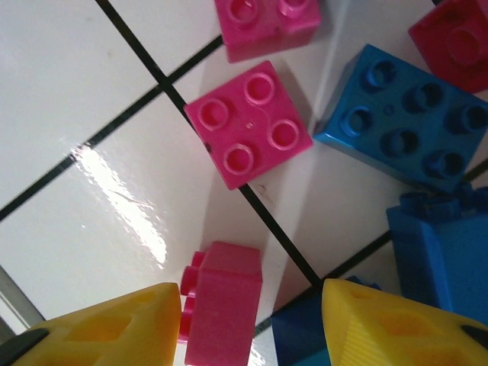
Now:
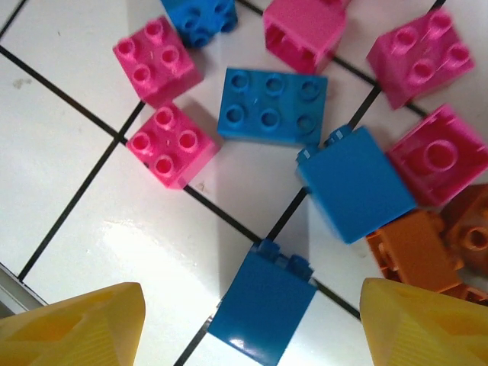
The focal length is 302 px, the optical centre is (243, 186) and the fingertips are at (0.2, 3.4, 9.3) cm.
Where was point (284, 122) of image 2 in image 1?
[418, 151]
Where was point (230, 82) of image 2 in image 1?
[371, 68]
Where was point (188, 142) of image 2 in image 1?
[283, 138]
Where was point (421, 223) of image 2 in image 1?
out of view
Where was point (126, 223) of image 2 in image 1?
[145, 206]
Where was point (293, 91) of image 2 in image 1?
[446, 110]
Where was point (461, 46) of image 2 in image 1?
out of view
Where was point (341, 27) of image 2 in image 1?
out of view
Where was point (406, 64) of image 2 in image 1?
out of view
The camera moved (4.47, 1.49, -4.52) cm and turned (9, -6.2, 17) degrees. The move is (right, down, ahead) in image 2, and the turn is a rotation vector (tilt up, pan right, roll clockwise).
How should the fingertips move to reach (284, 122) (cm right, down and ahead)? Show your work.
Same point in image 1: (418, 151)
Lens distortion: small
Without the rotation = (418, 151) rotated by (-9, 6.2, -17) degrees = (448, 140)
Disparity in x = 448 − 284 = 164 px
Pixels from centre = 448 − 243 = 205 px
Depth = (focal length × move right − pixels from centre × move ahead) ÷ disparity = (302 × 4.47 − 205 × (-4.52)) ÷ 164 = (1349.94 − (-926.6)) ÷ 164 = 2276.54 ÷ 164 = 13.9 cm
Right of the camera = (x − centre x) × depth ÷ focal length = (284 − 243) × 13.9 ÷ 302 = 1.9 cm
Down from the camera = (y − centre y) × depth ÷ focal length = (122 − 186) × 13.9 ÷ 302 = -2.9 cm
Offset = (right, down, depth) − fingertips = (1.9, -2.9, 13.9) − (0.2, 3.4, 9.3) = (1.7, -6.3, 4.6) cm
Between the fingers? no
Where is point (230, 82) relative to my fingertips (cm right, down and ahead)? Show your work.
Same point in image 1: (371, 68)
Lens distortion: small
Without the rotation = (371, 68) rotated by (-9, 6.2, -17) degrees = (369, 79)
Disparity in x = 369 − 230 = 139 px
Pixels from centre = 369 − 243 = 126 px
Depth = (focal length × move right − pixels from centre × move ahead) ÷ disparity = (302 × 4.47 − 126 × (-4.52)) ÷ 139 = (1349.94 − (-569.52)) ÷ 139 = 1919.46 ÷ 139 = 13.8 cm
Right of the camera = (x − centre x) × depth ÷ focal length = (230 − 243) × 13.8 ÷ 302 = -0.6 cm
Down from the camera = (y − centre y) × depth ÷ focal length = (82 − 186) × 13.8 ÷ 302 = -4.8 cm
Offset = (right, down, depth) − fingertips = (-0.6, -4.8, 13.8) − (0.2, 3.4, 9.3) = (-0.8, -8.2, 4.5) cm
Between the fingers? no
